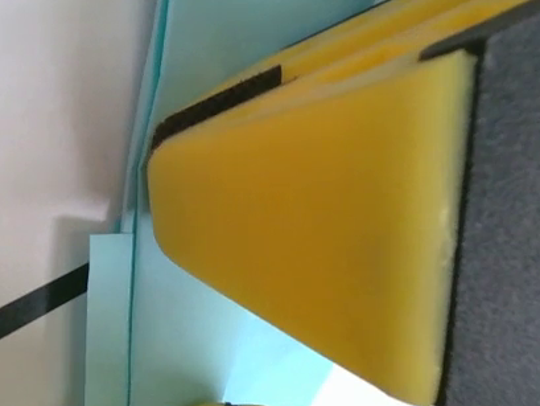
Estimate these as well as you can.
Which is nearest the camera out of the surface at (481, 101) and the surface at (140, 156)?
surface at (481, 101)
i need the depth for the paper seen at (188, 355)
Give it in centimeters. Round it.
9
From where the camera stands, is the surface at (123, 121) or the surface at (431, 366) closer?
surface at (431, 366)
